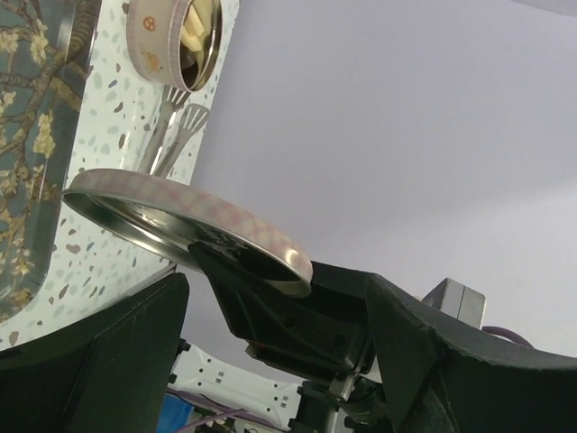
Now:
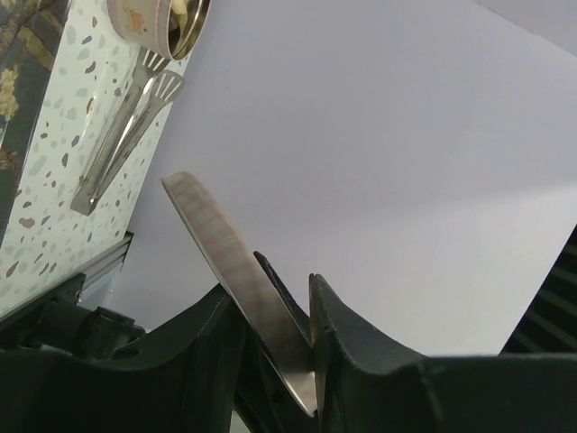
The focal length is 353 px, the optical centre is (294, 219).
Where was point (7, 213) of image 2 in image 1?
[53, 239]
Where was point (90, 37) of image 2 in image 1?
[115, 81]
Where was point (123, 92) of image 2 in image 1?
[152, 127]
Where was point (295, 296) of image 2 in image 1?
hidden
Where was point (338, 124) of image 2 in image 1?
[362, 134]
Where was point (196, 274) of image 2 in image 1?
hidden
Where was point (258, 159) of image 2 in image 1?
[287, 177]
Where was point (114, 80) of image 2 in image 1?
[143, 117]
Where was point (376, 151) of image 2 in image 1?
[404, 156]
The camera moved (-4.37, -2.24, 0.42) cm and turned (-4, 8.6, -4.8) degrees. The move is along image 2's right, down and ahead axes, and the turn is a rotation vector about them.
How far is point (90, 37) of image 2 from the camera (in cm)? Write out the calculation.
Same point in image 1: (115, 81)
Lens distortion: small
Without the rotation = (115, 81) rotated by (4, -8.6, 4.8) degrees = (50, 18)
Disparity in x = 50 − 90 = -40 px
Pixels from centre = 50 − 294 = -244 px
Depth = (focal length × move right − pixels from centre × move ahead) / disparity = (353 × (-4.37) − (-244) × 0.42) / (-40) = (-1542.61 − (-102.48)) / (-40) = -1440.13 / (-40) = 36.0 cm
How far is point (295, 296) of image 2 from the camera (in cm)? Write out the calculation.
Same point in image 1: hidden, so can't triangulate
Depth by eye ≈ 81.7 cm
